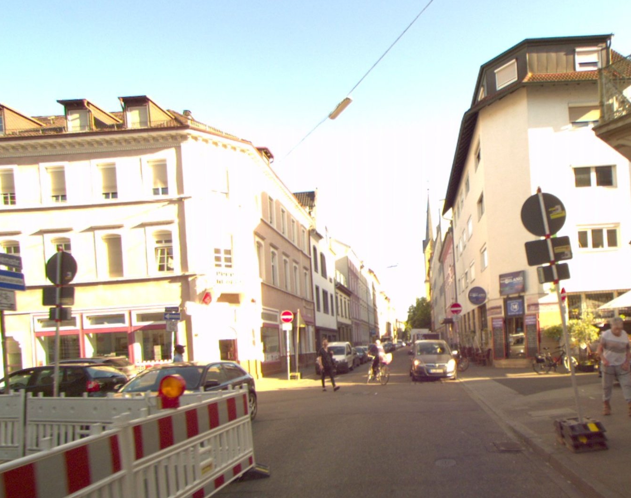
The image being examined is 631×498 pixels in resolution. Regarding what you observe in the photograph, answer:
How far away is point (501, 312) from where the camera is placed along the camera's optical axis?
1931 centimetres

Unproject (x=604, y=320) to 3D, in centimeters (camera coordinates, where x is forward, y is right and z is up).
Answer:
(1715, 1315, -293)

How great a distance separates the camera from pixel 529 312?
59.1 ft

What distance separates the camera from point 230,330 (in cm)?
2190

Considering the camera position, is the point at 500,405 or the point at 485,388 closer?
the point at 500,405

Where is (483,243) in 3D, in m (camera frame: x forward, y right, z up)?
(21.99, 8.93, 0.47)

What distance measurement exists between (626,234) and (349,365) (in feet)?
50.9

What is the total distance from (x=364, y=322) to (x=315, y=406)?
183 ft

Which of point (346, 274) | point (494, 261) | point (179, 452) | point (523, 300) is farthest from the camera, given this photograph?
point (346, 274)

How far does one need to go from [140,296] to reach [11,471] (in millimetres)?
15878

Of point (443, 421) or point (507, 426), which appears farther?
point (443, 421)

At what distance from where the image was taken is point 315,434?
25.7 ft

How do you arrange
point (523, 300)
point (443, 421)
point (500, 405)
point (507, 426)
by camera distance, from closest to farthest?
point (507, 426) → point (443, 421) → point (500, 405) → point (523, 300)

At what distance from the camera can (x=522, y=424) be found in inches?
276

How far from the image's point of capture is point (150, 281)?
21982 millimetres

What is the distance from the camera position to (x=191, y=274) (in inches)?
843

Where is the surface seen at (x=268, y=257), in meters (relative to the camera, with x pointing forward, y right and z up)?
(25.89, -2.36, -0.56)

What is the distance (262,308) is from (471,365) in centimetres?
1165

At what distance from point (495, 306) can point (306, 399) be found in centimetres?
1141

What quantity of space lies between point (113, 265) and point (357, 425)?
17.5 meters

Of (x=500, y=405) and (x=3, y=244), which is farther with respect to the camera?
(x=3, y=244)

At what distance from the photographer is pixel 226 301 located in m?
21.9

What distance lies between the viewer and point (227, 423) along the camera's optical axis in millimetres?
4671
